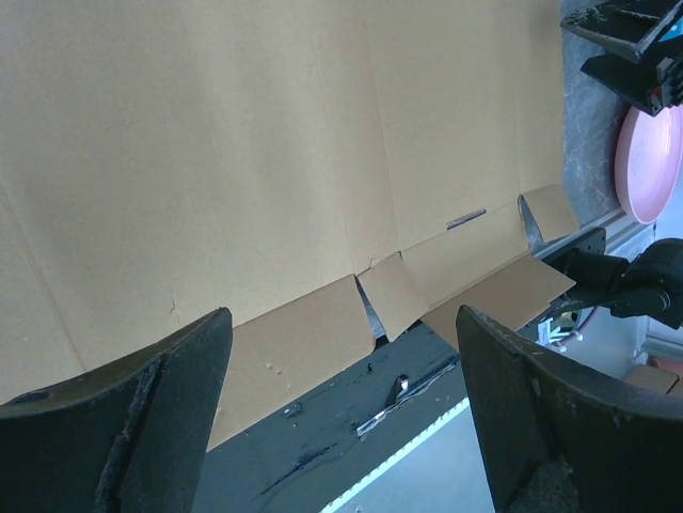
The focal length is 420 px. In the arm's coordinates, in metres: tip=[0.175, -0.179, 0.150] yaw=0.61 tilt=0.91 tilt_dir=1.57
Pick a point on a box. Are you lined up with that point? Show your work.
Box: pixel (248, 157)
Going straight down, the gripper lands at: (212, 257)
Gap right in the image ≈ 0.026 m
Gap up in the image ≈ 0.062 m
Image right, in the arm's axes = (cos(yaw), sin(yaw)) = (cos(0.61), sin(0.61)) = (0.820, 0.573)
Image up, in the arm's axes = (-sin(yaw), cos(yaw)) = (-0.573, 0.820)
Move = gap right × image right + gap up × image up = 0.026 × (0.820, 0.573) + 0.062 × (-0.573, 0.820) = (-0.014, 0.066) m
Target = tip + move = (0.175, -0.179) + (-0.014, 0.066) = (0.161, -0.113) m
Length of the move = √((-0.014)² + 0.066²) = 0.067 m
Lined up (within 0.02 m)? 0.067 ≥ 0.02, so no
